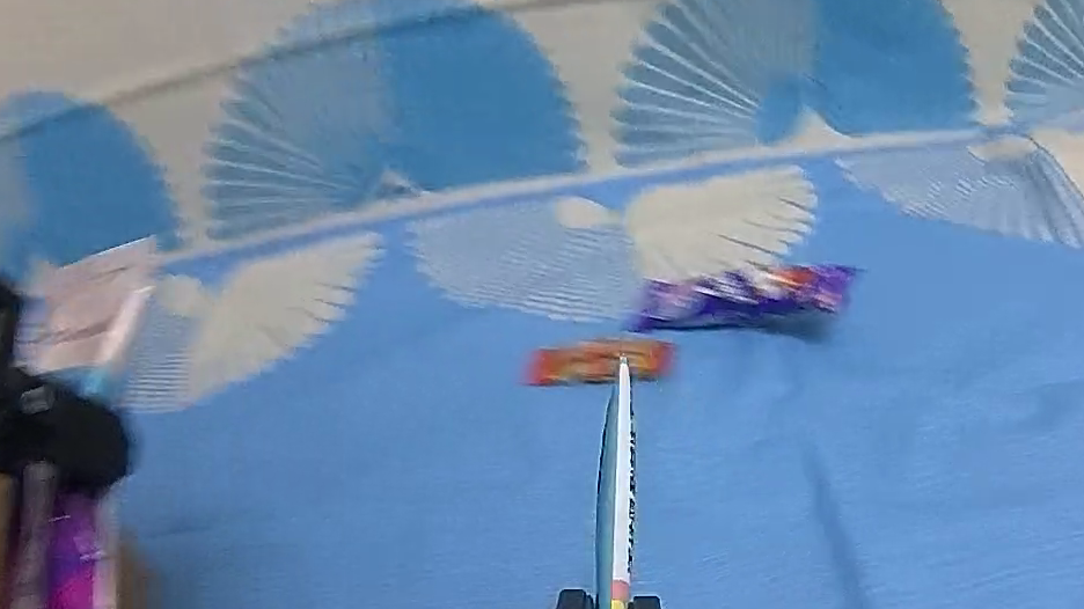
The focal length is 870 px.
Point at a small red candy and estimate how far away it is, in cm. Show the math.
Location: (575, 366)
Edge pixels: (527, 369), (673, 355)
Size in pixels = sqrt((673 - 527)^2 + (369 - 355)^2) = 147 px
Real size ≈ 7.6 cm
Depth = focal length * real size / size in pixels = 870 * 7.6 / 147 = 45.0 cm
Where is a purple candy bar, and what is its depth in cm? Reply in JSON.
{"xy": [742, 299], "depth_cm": 43.1}
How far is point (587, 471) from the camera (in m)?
0.387
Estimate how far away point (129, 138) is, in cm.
54.3
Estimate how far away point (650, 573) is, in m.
0.338
